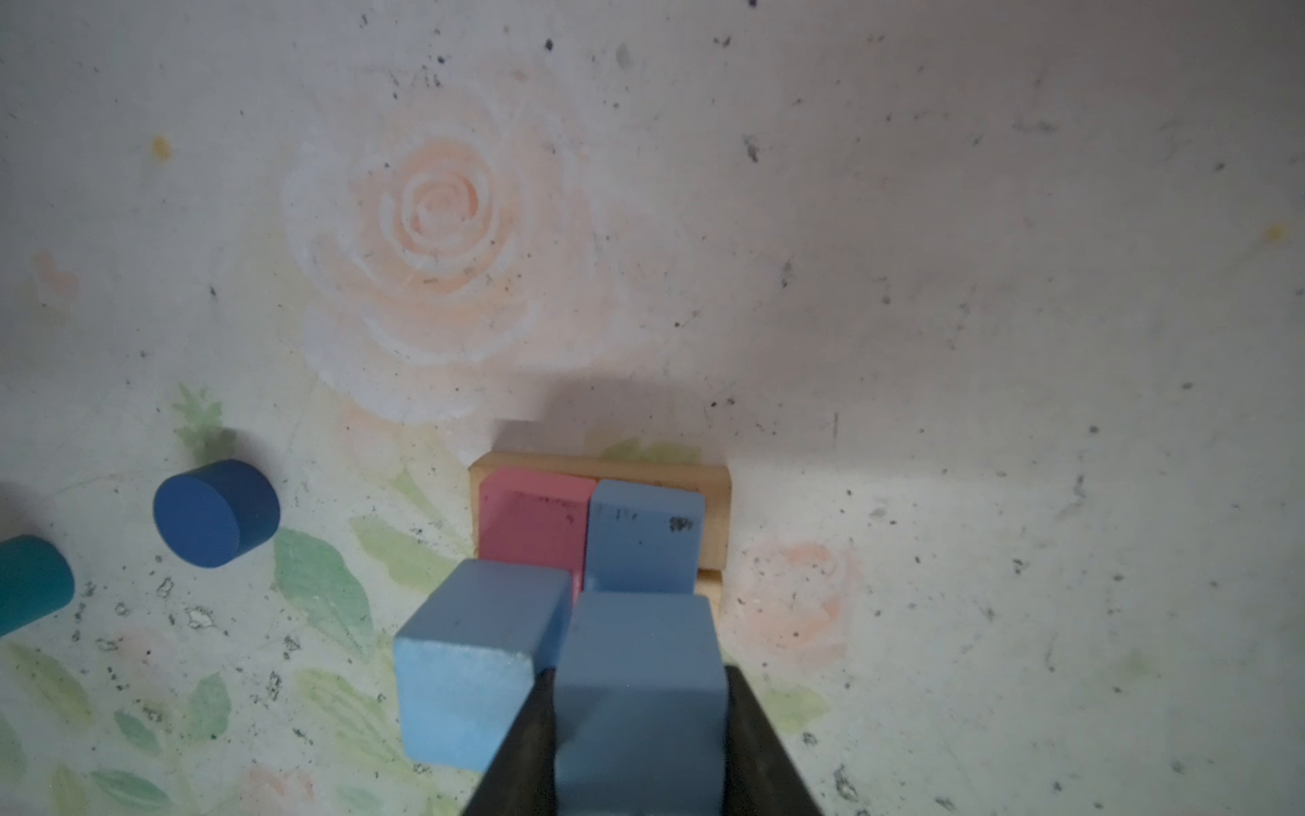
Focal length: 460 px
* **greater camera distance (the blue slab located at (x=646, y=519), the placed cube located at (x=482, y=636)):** The blue slab
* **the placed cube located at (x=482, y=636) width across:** 30mm
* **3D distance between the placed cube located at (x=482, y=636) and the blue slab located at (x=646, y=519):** 43mm
